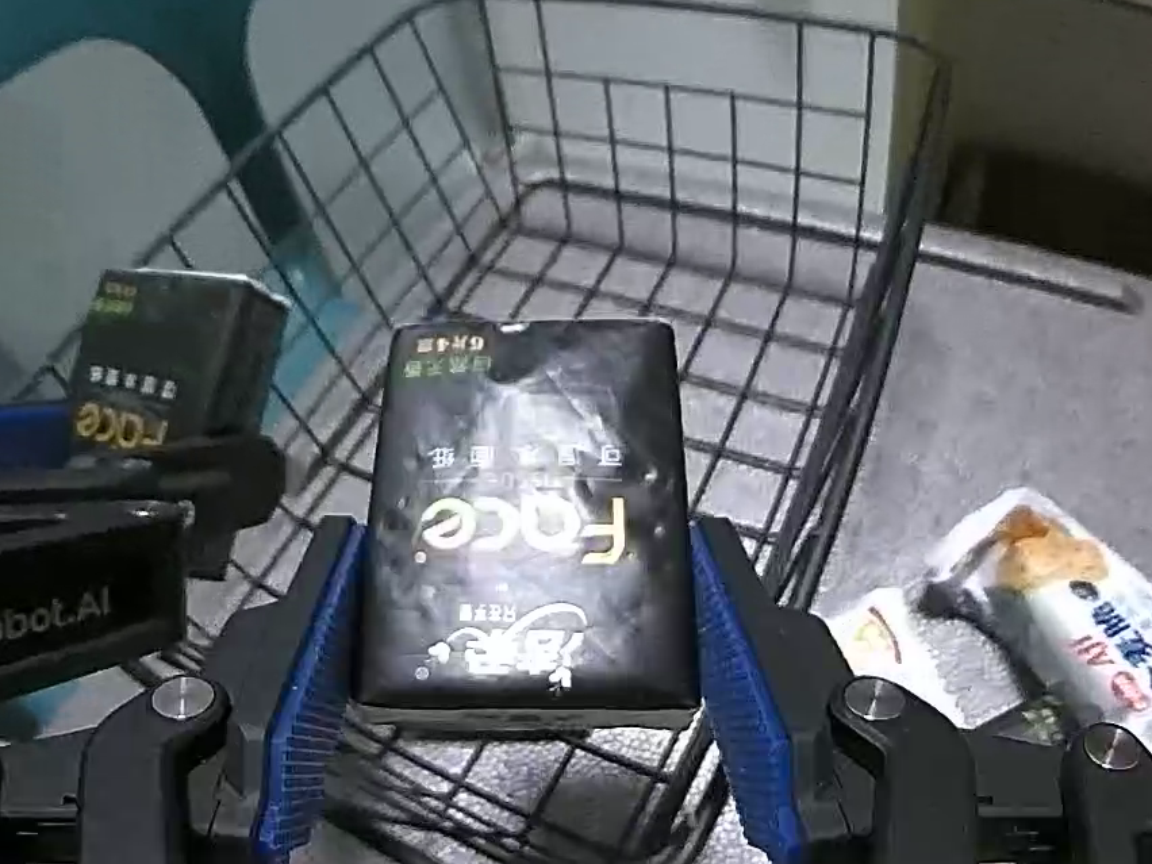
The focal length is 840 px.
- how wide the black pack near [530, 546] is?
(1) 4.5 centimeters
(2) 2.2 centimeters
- (1)
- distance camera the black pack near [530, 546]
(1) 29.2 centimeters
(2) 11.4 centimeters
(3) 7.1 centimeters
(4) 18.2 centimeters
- (2)
